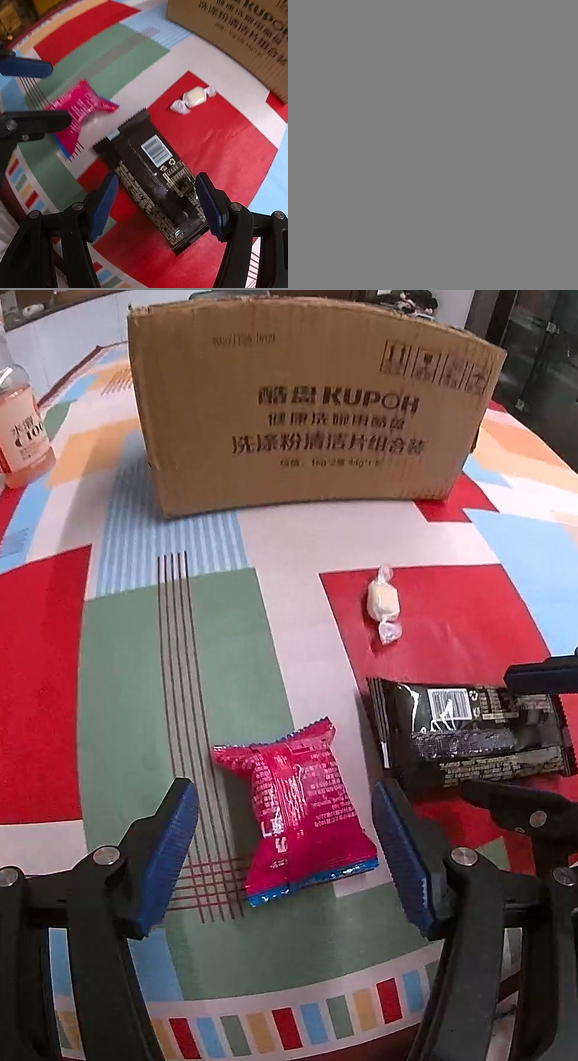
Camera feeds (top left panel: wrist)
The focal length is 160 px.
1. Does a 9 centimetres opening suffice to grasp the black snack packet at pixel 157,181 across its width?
yes
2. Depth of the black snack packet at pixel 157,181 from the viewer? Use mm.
124 millimetres
